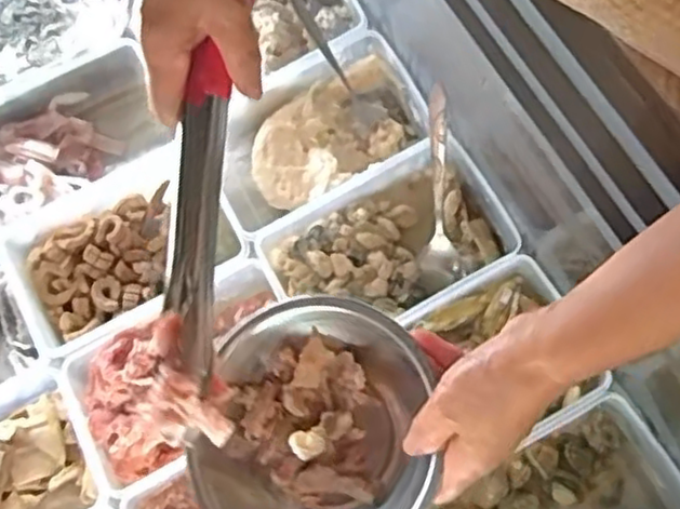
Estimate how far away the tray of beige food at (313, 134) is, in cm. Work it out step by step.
Endpoints: (225, 193), (414, 91)
Real size: about 19.0 cm
Size in the image = sqrt((414 - 225)^2 + (193 - 91)^2) = 215 px
Focal length: about 750 px
Distance from the camera = focal length * real size / size in the image = 750 * 19.0 / 215 = 66.3 cm
